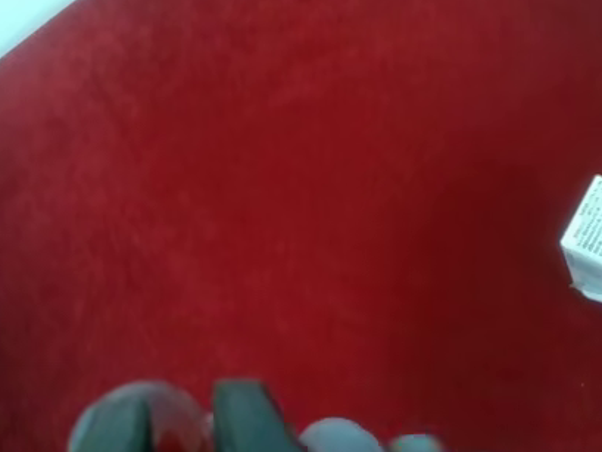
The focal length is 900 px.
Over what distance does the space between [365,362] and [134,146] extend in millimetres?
143

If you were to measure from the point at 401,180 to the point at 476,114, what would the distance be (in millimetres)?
40

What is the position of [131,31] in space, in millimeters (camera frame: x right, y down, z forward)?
(-77, -89, 422)

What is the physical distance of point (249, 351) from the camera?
33.2 centimetres

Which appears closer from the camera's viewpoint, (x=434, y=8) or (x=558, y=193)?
(x=558, y=193)

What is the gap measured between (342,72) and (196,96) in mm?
65

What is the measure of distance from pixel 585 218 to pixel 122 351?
0.176m

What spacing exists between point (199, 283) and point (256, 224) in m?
0.032

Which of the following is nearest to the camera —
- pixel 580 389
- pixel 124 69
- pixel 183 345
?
pixel 580 389

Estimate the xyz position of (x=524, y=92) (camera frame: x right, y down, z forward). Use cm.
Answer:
(8.7, -5.2, 34.7)

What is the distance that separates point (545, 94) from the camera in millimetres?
343

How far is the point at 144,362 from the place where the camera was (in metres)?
0.340

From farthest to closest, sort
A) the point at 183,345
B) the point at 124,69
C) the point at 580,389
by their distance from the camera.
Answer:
1. the point at 124,69
2. the point at 183,345
3. the point at 580,389

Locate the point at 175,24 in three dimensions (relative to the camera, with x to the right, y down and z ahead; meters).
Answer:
(-0.057, -0.092, 0.416)

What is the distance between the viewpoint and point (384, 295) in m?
0.328

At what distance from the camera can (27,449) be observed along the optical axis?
0.341 metres

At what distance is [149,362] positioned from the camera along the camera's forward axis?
34.0 cm

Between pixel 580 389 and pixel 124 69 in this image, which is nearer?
pixel 580 389

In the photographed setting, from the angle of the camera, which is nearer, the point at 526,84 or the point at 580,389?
the point at 580,389

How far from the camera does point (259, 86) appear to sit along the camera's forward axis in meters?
0.387

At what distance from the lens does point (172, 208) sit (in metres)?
0.370

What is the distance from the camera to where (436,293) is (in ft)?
1.059
